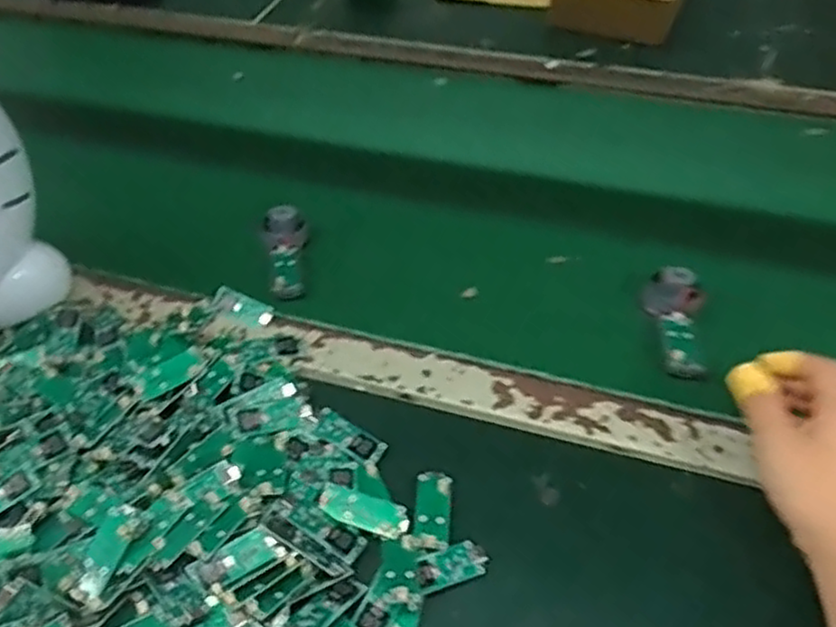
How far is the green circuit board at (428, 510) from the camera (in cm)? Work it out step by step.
Edge pixels: (440, 472), (424, 549)
True size ~ 4.6 cm
Size in the image = sqrt((440 - 424)**2 + (549 - 472)**2) = 79 px
Focal length ~ 710 px
Depth = focal length * true size / size in the image = 710 * 4.6 / 79 = 41.3 cm
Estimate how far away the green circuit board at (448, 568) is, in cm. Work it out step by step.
Edge pixels: (416, 578), (486, 554)
True size ~ 4.1 cm
Size in the image = sqrt((486 - 416)**2 + (578 - 554)**2) = 74 px
Depth = focal length * true size / size in the image = 710 * 4.1 / 74 = 39.3 cm
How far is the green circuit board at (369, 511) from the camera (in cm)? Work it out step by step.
Edge pixels: (320, 495), (408, 528)
True size ~ 5.5 cm
Size in the image = sqrt((408 - 320)**2 + (528 - 495)**2) = 94 px
Depth = focal length * true size / size in the image = 710 * 5.5 / 94 = 41.5 cm
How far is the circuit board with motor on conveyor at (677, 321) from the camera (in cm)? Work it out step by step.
Edge pixels: (671, 265), (674, 376)
True size ~ 7.8 cm
Size in the image = sqrt((674 - 671)**2 + (376 - 265)**2) = 111 px
Depth = focal length * true size / size in the image = 710 * 7.8 / 111 = 49.9 cm
